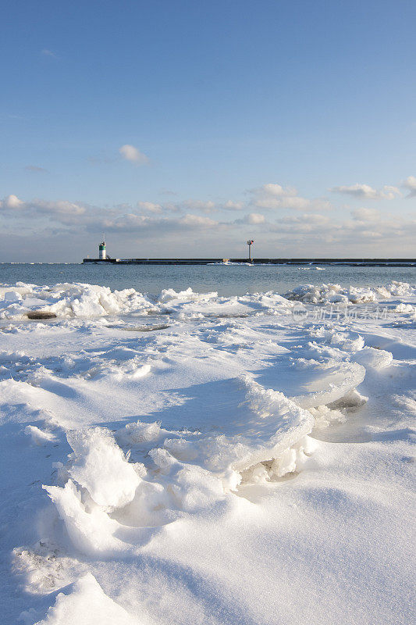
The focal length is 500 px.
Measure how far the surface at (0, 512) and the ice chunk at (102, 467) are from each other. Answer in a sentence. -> My estimate is 0.64 m.
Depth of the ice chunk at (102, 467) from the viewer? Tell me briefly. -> Maybe 2.81 m.
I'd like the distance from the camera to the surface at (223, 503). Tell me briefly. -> 2.83 m from the camera.
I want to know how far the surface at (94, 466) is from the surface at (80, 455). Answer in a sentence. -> It comes to 0.12 m.
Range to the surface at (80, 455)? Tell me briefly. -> 2.89 m or so.
